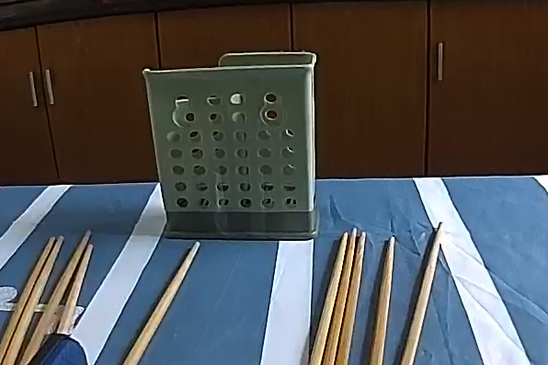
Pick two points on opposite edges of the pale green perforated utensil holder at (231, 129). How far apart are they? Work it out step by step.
Actual span: about 12.8 cm
Edges: (154, 147), (313, 145)
Span in the image = sqrt((313 - 154)^2 + (147 - 145)^2) = 159 px
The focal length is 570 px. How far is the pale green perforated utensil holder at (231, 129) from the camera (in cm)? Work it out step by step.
Depth = focal length * actual span / span in the image = 570 * 12.8 / 159 = 45.9 cm
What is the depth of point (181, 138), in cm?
43.6
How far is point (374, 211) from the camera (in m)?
0.508
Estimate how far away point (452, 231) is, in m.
0.472
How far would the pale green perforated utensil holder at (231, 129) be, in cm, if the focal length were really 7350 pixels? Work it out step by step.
Depth = focal length * actual span / span in the image = 7350 * 12.8 / 159 = 591.7 cm
